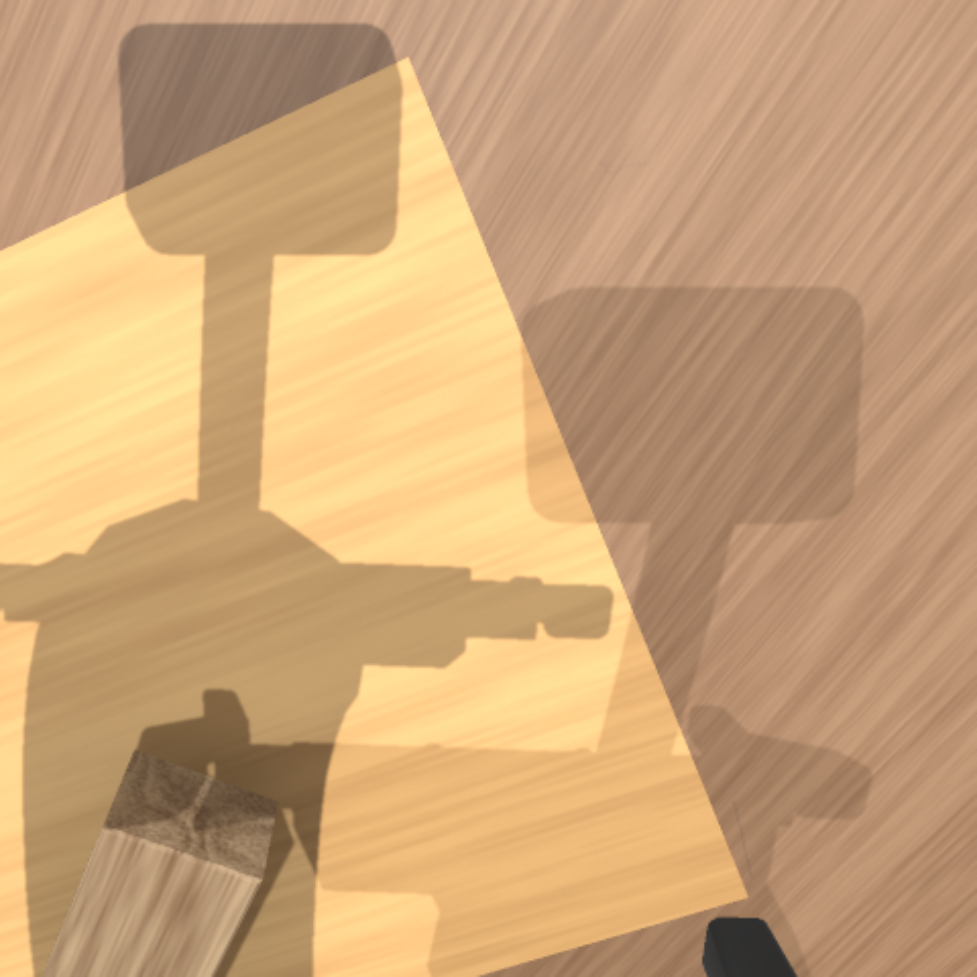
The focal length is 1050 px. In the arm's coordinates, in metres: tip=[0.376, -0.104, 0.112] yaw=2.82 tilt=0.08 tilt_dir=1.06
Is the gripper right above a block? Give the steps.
Block: at (165, 876)
Going straight down, the gripper lands at: (368, 502)
Error right in the image: about -0.052 m
Error up in the image: about -0.098 m
Image right, in the arm's axes = (cos(yaw), sin(yaw)) = (cos(2.82), sin(2.82)) = (-0.949, 0.316)
Image up, in the arm's axes = (-sin(yaw), cos(yaw)) = (-0.316, -0.949)
Move = error right * image right + error up * image up = -0.052 * (-0.949, 0.316) + (-0.098) * (-0.316, -0.949) = (0.080, 0.077) m
New position = tip + move = (0.376, -0.104) + (0.080, 0.077) = (0.456, -0.027) m
Distance to move = sqrt(0.080^2 + 0.077^2) = 0.111 m
Lined up (within 0.02 m)? 0.111 >= 0.02, so no
